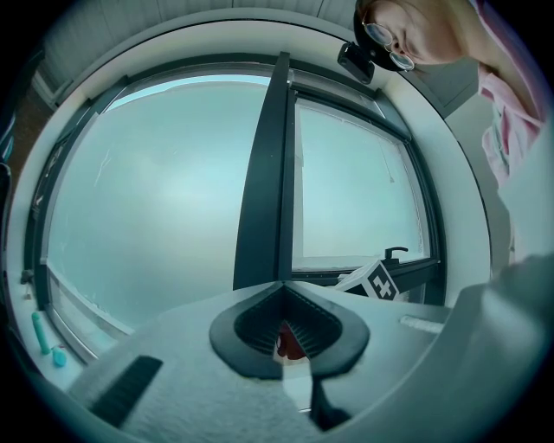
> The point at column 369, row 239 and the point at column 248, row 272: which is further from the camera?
The point at column 369, row 239.
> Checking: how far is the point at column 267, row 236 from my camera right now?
9.9 in.
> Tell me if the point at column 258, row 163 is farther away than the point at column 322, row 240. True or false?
False.
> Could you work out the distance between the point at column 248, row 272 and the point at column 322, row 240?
9.9 in.
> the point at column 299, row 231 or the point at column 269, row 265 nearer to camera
The point at column 269, row 265.
